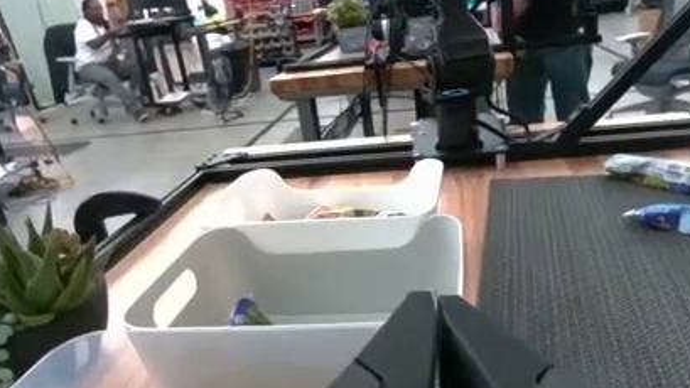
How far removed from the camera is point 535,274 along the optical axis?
0.444m

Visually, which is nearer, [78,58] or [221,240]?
[221,240]

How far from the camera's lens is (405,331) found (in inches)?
3.30

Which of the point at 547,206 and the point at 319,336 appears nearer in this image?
the point at 319,336

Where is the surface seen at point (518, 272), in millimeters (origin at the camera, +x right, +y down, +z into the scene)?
(148, 67, 451)

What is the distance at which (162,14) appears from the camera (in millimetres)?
4634

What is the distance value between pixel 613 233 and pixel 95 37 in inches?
190.73

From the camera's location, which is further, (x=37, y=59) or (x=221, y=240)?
(x=37, y=59)

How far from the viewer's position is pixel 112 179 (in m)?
3.321

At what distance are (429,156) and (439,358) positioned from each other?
0.666m

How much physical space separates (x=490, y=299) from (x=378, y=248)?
0.322ft

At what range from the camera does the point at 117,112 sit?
516.4 centimetres

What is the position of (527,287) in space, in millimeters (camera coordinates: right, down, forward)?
(148, 76, 426)

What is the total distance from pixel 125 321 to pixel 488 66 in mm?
542

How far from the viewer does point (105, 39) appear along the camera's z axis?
4.593m

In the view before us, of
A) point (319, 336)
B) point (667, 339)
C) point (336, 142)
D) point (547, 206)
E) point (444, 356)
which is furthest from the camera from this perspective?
point (336, 142)

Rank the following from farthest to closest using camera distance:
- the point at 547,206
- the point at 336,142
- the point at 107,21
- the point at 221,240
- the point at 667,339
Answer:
1. the point at 107,21
2. the point at 336,142
3. the point at 547,206
4. the point at 221,240
5. the point at 667,339

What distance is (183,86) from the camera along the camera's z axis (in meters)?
4.924

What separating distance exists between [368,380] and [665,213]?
0.501 meters

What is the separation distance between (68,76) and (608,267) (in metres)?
5.048

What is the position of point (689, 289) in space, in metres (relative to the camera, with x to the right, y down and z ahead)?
(0.262, 0.072, 0.388)

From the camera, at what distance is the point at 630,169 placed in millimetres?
586

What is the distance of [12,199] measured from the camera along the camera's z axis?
11.451ft
